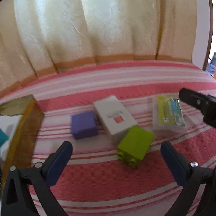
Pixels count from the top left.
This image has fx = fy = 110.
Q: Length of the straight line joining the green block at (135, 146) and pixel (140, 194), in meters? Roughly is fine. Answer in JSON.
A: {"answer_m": 0.06}
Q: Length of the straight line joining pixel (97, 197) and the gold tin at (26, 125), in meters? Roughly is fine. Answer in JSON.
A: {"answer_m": 0.15}
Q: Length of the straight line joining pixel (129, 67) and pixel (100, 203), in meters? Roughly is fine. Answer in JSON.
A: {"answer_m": 0.36}
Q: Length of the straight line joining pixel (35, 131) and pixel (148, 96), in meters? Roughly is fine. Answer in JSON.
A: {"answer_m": 0.24}
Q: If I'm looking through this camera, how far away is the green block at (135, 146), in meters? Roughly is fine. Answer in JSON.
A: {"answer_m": 0.11}
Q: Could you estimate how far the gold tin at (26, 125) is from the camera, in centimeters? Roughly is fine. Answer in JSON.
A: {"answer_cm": 14}
